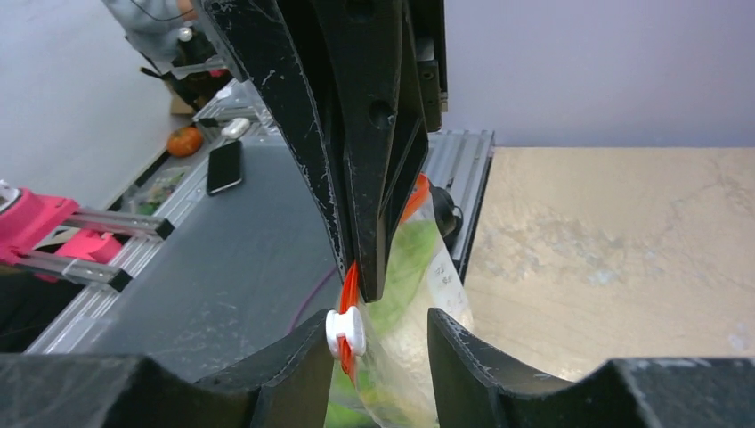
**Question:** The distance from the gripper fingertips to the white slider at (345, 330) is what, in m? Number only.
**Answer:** 0.028

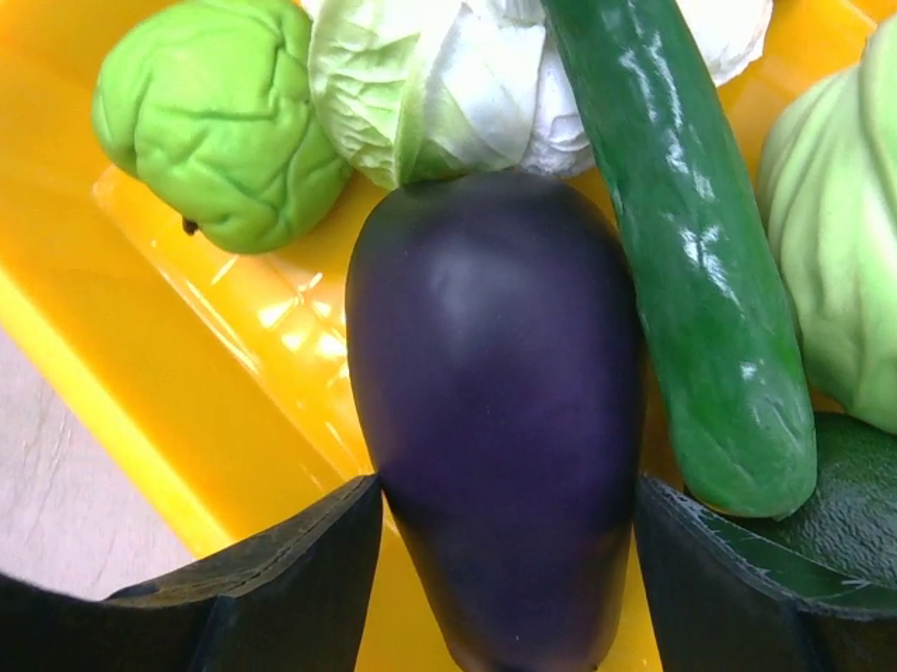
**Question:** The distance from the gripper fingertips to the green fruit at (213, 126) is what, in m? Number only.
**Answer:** 0.115

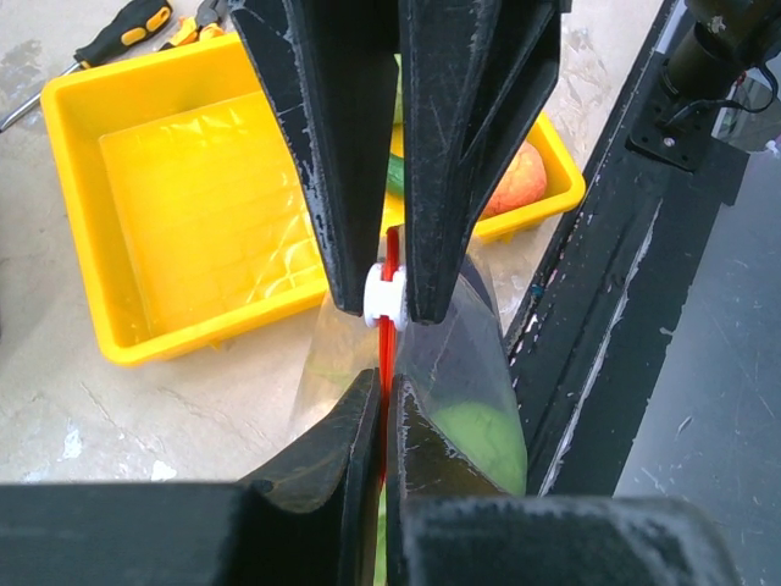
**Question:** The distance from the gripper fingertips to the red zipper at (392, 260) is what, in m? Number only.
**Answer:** 0.040

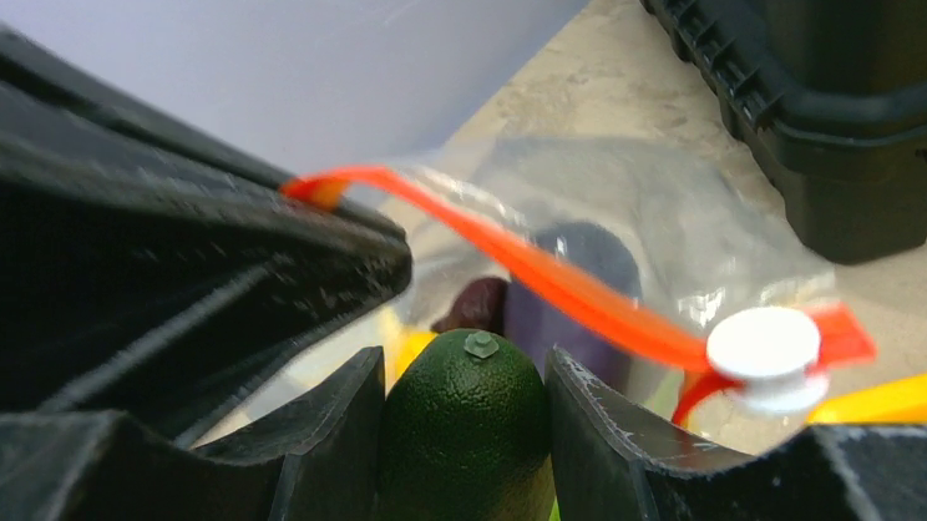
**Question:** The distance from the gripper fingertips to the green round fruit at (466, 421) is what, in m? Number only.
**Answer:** 0.031

